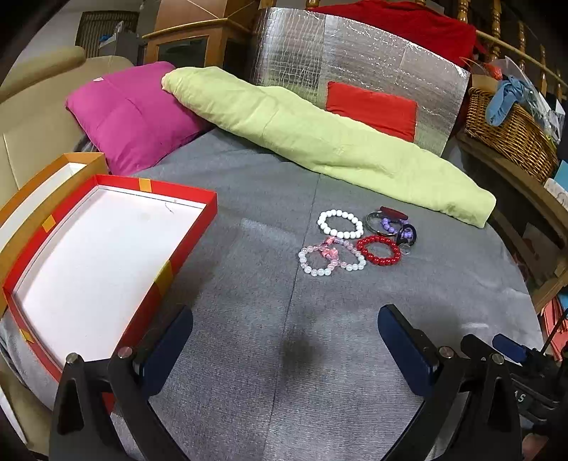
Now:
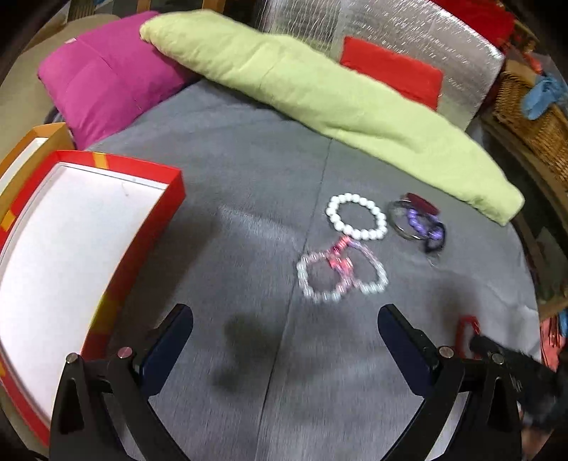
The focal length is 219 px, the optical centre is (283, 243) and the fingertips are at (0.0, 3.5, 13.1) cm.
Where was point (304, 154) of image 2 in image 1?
[299, 186]
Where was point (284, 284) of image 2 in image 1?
[290, 267]
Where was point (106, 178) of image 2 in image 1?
[147, 200]
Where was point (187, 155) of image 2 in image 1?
[212, 186]
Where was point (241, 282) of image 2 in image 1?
[260, 265]
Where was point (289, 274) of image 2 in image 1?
[293, 260]
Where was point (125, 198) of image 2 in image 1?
[169, 213]
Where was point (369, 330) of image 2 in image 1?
[354, 292]
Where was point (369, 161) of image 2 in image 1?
[349, 188]
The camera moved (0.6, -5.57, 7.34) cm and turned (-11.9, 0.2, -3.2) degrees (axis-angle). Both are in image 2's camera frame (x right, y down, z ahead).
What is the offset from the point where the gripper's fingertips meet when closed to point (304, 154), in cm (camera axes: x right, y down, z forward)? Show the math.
In image 1: (299, 186)
Lens distortion: too large to triangulate
Depth by eye ≈ 26.5 cm
Right of the camera ≈ 2.7 cm
Down from the camera ≈ -11.6 cm
Offset = (right, down, depth) − fingertips = (2.7, -11.6, 26.5) − (0.0, 3.5, 13.1) = (2.7, -15.1, 13.4) cm
Between the fingers? no
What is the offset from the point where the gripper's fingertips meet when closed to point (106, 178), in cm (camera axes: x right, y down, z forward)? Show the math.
In image 1: (147, 200)
Lens distortion: too large to triangulate
Depth by eye ≈ 17.3 cm
Right of the camera ≈ -19.5 cm
Down from the camera ≈ -7.1 cm
Offset = (right, down, depth) − fingertips = (-19.5, -7.1, 17.3) − (0.0, 3.5, 13.1) = (-19.5, -10.6, 4.2) cm
Between the fingers? no
